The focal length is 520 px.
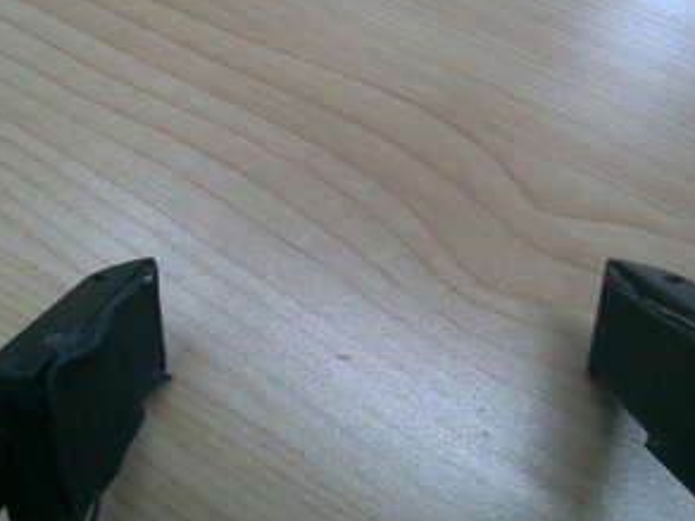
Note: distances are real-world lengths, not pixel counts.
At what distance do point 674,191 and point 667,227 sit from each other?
0.01 meters

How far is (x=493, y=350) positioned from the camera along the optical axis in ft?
0.35

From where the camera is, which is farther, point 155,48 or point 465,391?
point 155,48

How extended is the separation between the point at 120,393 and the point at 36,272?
53 mm

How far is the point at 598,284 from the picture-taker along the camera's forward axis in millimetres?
114

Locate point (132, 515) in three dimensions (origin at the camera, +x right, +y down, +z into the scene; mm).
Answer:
(-38, 45, 89)

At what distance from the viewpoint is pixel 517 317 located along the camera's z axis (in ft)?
0.36

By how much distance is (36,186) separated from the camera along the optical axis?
0.392 ft

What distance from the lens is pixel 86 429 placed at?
0.06m

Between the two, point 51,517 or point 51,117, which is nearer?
point 51,517

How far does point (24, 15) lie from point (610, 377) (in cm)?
17.5

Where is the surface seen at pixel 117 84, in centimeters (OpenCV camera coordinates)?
(-6.1, -4.7, 13.5)

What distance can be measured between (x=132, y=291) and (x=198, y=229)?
1.59 inches

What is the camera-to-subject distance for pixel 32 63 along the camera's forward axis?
0.14 metres

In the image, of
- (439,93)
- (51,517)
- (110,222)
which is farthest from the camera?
(439,93)

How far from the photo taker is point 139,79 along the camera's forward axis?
136mm

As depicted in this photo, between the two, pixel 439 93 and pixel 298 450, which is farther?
pixel 439 93

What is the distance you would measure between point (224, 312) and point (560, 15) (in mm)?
129

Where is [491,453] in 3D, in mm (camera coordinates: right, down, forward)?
(27, 36, 97)

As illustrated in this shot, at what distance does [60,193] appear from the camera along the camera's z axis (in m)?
0.12

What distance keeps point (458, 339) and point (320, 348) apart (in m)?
0.03

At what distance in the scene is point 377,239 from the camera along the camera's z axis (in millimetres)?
116

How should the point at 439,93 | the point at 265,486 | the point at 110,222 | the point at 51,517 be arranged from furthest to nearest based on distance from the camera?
the point at 439,93 > the point at 110,222 > the point at 265,486 > the point at 51,517
